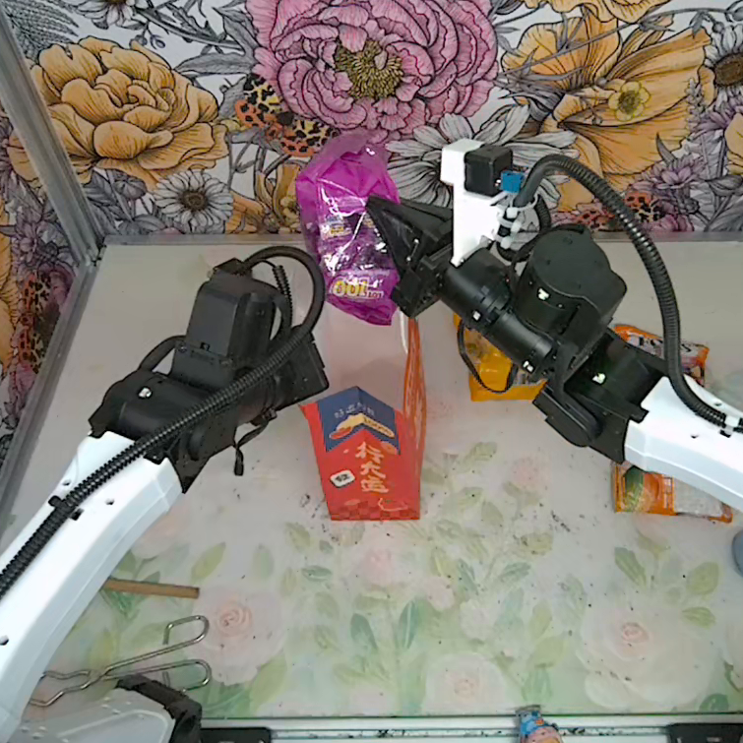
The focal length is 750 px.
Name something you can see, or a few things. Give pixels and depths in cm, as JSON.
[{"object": "metal wire tongs", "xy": [112, 670], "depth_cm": 81.4}, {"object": "wooden toy mallet", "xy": [114, 586], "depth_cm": 86.3}]
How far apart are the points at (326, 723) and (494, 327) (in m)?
0.500
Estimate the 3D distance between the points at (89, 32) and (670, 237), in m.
0.953
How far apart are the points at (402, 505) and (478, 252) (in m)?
0.422
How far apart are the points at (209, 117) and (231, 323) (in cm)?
63.0
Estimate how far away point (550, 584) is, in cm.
87.9
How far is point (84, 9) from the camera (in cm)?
97.1
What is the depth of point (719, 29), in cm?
99.9
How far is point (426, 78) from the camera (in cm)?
104.7
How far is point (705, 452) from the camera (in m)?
0.507
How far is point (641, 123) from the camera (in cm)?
110.8
